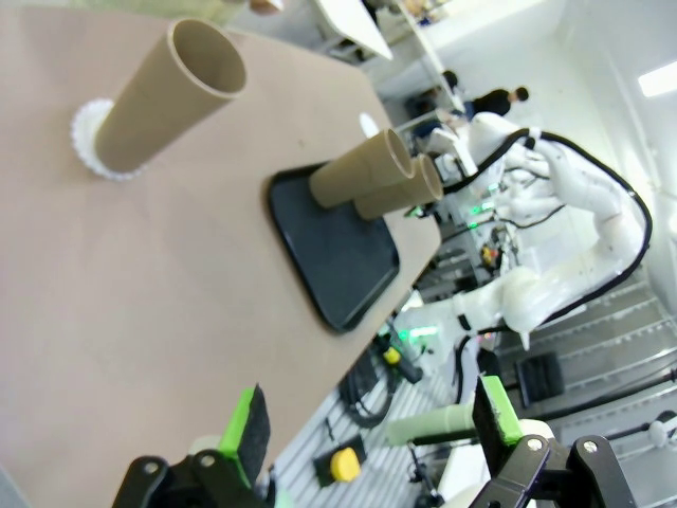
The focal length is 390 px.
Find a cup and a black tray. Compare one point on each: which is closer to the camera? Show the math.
Cup: pixel (379, 163), depth ~ 55.3 cm
Black tray: pixel (344, 254), depth ~ 65.9 cm
Depths: 55.3 < 65.9
Answer: cup
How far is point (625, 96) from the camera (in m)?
3.193
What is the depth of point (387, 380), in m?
0.932
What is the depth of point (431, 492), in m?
0.806
